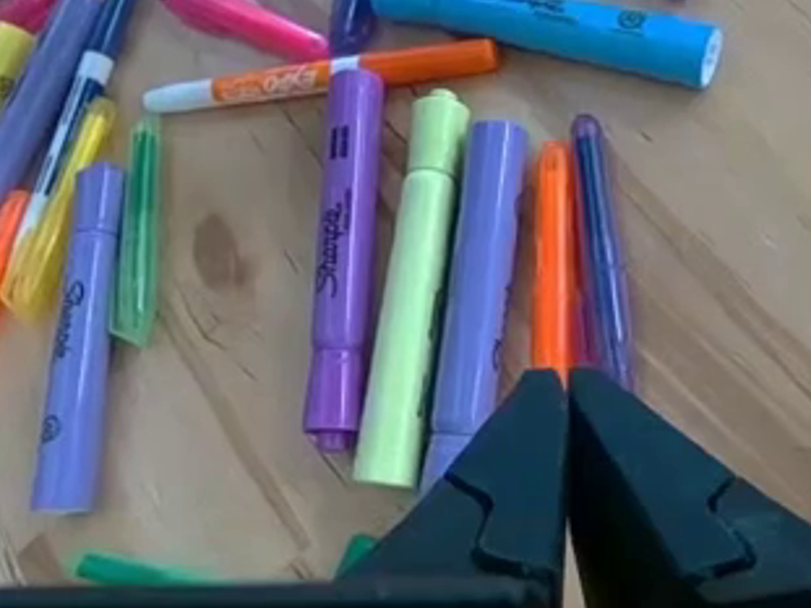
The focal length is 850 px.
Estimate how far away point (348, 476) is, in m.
0.248
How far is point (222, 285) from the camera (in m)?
0.283
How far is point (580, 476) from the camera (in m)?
0.087
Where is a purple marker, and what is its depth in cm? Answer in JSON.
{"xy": [76, 384], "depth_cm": 26.9}
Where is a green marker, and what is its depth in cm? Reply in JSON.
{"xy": [408, 324], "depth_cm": 24.1}
